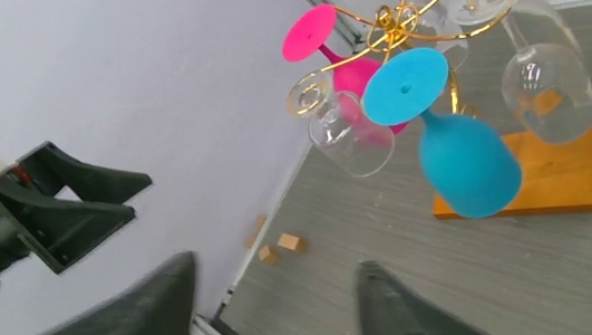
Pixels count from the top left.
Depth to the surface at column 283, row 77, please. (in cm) 107.0
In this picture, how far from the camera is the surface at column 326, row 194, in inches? 36.1
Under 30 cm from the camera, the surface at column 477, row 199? No.
